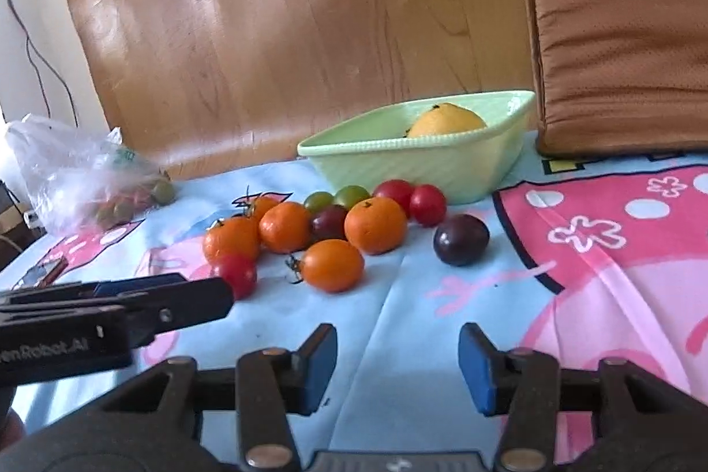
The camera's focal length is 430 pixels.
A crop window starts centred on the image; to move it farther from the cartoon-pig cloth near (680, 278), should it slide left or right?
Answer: left
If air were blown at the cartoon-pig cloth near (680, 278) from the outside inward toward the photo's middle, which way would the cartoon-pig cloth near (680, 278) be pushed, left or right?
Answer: left
